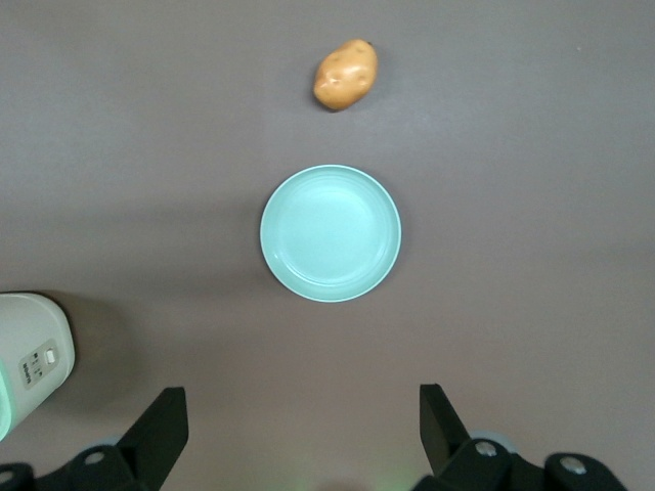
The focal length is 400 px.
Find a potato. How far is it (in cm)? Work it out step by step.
Location: (346, 74)
Edge pixels: (315, 98), (376, 53)
Span in pixels = √((376 − 315)² + (98 − 53)²) = 76 px
Actual span ≈ 9.4 cm
Depth = focal length × actual span / span in pixels = 400 × 9.4 / 76 = 49.5 cm
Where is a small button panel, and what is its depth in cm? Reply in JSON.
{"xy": [39, 365], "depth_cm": 51.6}
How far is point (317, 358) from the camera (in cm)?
62.6
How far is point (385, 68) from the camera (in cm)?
53.4
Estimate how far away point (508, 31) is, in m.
0.527
